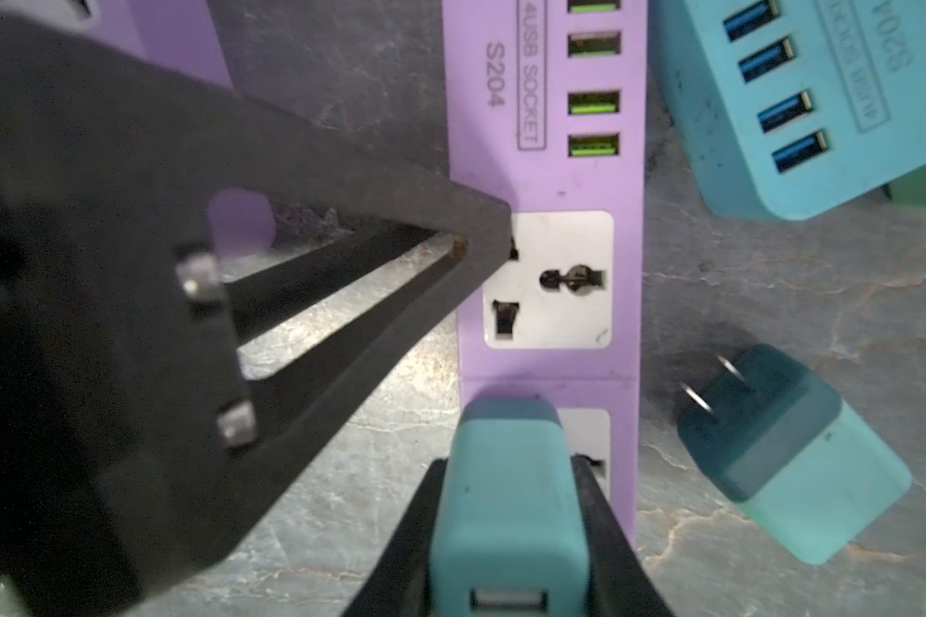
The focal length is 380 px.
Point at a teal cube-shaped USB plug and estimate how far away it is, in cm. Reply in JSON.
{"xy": [781, 444], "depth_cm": 10.4}
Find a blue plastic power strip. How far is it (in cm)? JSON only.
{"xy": [804, 66], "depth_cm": 8.8}
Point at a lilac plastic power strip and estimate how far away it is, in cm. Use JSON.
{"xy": [512, 28], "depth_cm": 9.2}
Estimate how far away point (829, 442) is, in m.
0.103
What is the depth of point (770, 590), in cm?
14.0
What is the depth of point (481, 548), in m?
0.061
